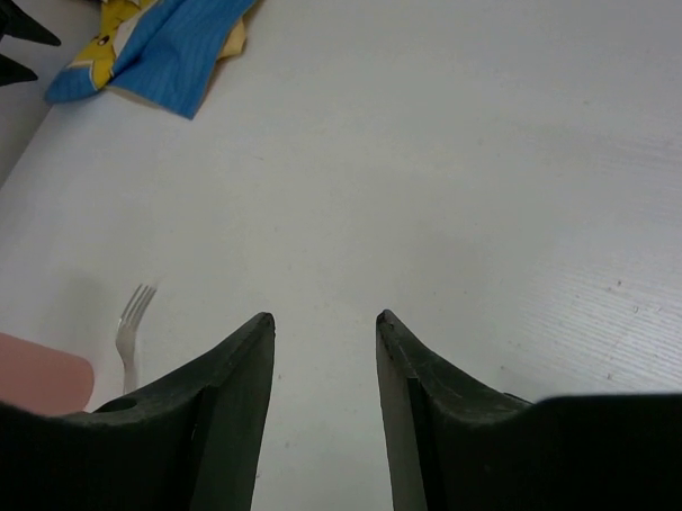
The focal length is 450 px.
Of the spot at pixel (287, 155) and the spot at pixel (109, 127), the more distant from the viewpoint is the spot at pixel (109, 127).
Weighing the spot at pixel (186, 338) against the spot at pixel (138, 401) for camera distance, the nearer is the spot at pixel (138, 401).
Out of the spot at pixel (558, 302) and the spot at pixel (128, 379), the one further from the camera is the spot at pixel (128, 379).
